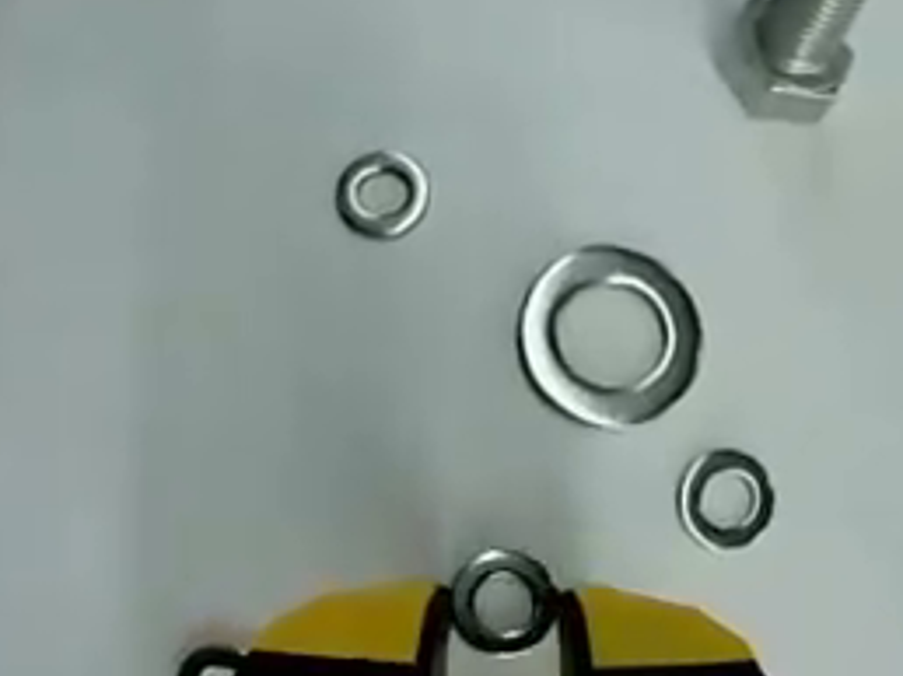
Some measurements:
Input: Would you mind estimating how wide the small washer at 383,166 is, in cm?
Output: 2cm
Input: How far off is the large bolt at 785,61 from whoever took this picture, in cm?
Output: 15cm
